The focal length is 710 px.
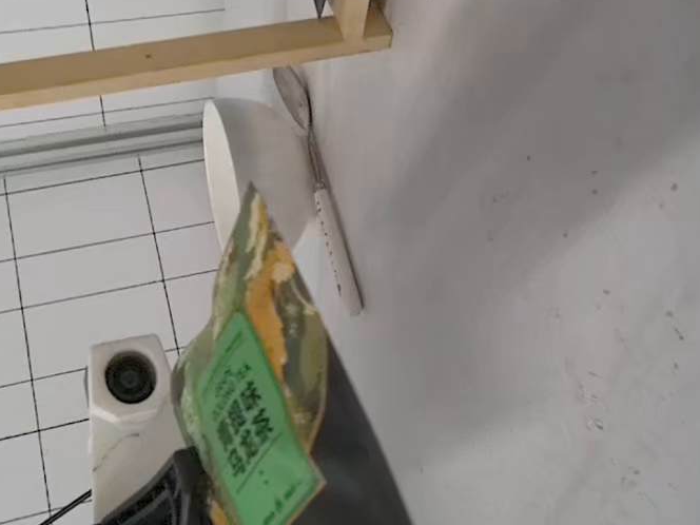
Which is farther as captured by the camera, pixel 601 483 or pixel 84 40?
pixel 84 40

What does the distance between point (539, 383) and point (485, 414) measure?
50 mm

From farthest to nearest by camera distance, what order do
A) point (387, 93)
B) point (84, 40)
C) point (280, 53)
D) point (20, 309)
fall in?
1. point (20, 309)
2. point (84, 40)
3. point (387, 93)
4. point (280, 53)

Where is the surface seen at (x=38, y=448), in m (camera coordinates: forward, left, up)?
(0.742, 0.350, -0.193)

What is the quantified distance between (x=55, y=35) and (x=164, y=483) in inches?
24.82

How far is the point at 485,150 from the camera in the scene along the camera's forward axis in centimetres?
28.7

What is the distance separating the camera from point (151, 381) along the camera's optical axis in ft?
0.714

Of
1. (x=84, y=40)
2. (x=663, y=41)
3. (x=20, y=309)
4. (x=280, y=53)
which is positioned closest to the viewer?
(x=663, y=41)

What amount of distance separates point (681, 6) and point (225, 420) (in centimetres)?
14.7

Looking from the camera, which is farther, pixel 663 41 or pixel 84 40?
pixel 84 40

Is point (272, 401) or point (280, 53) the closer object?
point (272, 401)

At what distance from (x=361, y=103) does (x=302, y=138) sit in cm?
8.5

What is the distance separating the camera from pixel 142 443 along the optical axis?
0.216m

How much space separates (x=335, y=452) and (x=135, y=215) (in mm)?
791

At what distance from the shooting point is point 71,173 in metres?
0.868

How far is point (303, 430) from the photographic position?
0.137 m

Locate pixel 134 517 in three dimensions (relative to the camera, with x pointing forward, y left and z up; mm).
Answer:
(206, 67, -72)

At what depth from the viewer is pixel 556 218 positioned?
0.252m

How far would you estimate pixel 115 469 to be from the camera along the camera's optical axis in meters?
0.216

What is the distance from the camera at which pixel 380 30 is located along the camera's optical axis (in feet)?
1.134

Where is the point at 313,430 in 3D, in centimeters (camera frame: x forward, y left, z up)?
(13.6, 0.8, -3.0)

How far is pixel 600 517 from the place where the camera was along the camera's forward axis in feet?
0.841

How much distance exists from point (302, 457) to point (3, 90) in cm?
23.2
